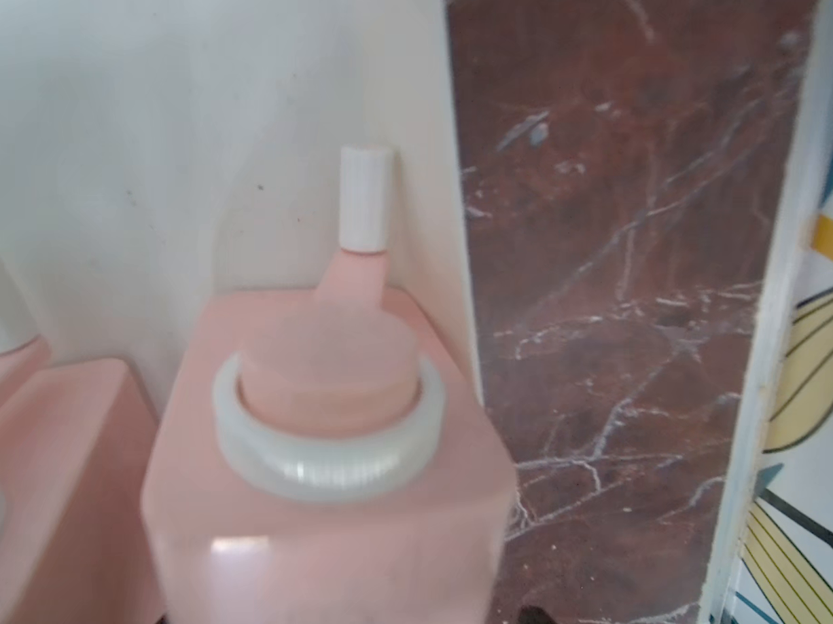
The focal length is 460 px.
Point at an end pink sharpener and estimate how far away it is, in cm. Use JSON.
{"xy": [325, 533], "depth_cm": 5.8}
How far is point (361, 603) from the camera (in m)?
0.07
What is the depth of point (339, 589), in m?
0.06
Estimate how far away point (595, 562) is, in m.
0.21
